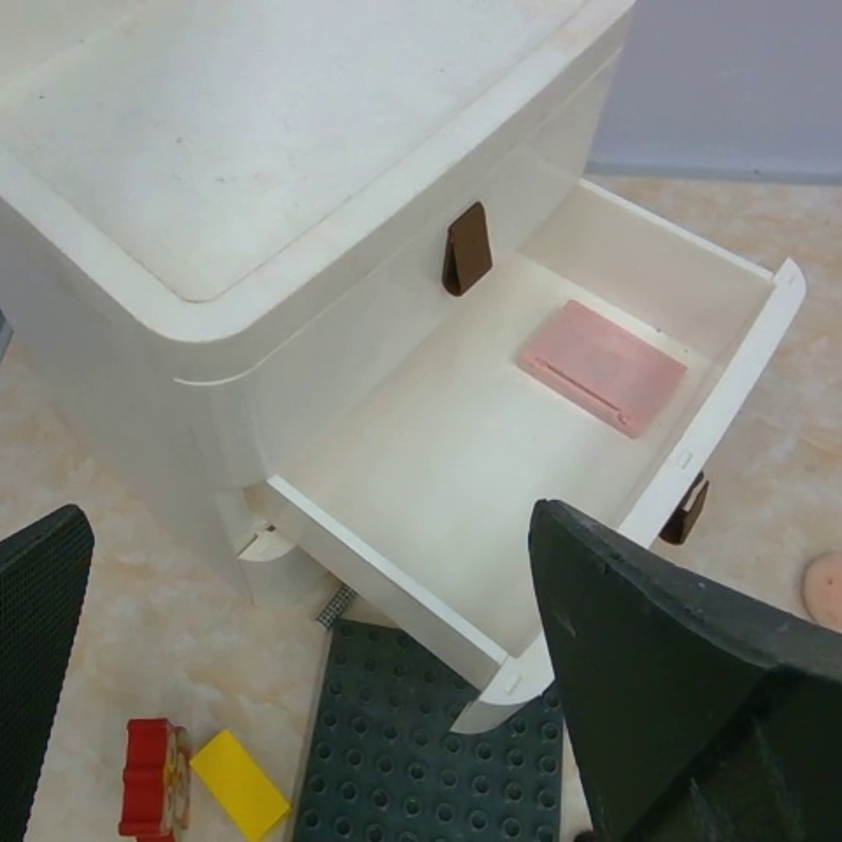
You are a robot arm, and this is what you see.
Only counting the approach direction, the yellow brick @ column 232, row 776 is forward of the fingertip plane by 2.5 cm.
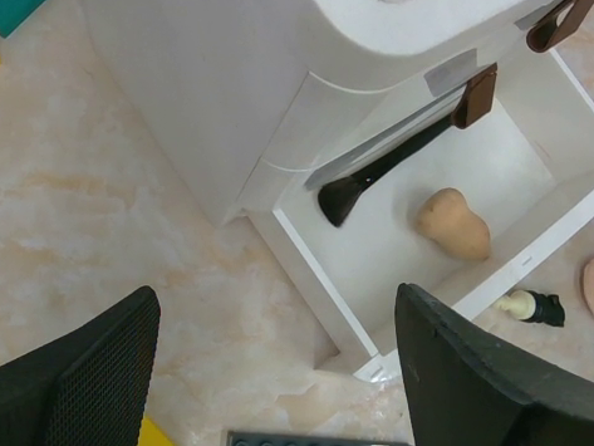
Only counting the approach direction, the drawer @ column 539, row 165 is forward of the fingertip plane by 23.8 cm.
